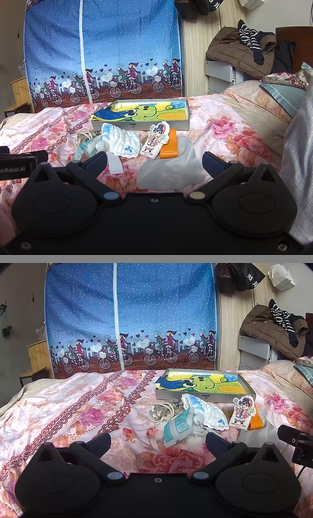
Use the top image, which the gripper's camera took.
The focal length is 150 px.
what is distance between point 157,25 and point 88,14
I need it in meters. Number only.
0.630
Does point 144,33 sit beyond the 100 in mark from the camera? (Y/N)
N.
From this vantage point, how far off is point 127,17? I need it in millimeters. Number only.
969
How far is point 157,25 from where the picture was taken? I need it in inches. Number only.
41.8
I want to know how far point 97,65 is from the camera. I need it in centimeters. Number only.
106.8
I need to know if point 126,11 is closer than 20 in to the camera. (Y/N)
N.
